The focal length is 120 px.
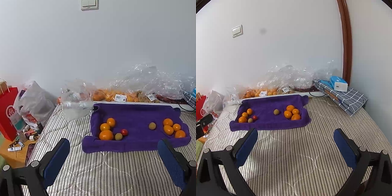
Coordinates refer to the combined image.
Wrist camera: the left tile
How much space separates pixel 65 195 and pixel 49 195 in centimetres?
4.3

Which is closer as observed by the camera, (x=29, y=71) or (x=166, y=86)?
(x=166, y=86)

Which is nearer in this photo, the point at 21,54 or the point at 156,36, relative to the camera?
the point at 156,36

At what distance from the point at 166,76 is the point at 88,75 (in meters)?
0.429

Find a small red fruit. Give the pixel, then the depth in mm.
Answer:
(124, 132), 364 mm

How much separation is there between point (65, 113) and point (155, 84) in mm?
463

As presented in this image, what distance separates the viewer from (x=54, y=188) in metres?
0.216

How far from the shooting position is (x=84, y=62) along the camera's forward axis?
0.599 meters

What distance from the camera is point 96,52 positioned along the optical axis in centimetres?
57.2

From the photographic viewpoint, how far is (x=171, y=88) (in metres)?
0.529

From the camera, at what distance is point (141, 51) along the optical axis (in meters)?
0.550

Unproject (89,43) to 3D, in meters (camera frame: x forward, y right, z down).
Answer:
(0.553, -0.053, -0.283)

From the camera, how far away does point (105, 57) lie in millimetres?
582

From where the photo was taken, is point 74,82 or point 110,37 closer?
point 74,82

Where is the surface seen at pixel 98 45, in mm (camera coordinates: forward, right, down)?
(555, -5, -272)

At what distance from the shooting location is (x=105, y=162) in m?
0.289

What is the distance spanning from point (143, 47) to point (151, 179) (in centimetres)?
58.9

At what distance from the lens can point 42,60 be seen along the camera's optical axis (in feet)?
1.976
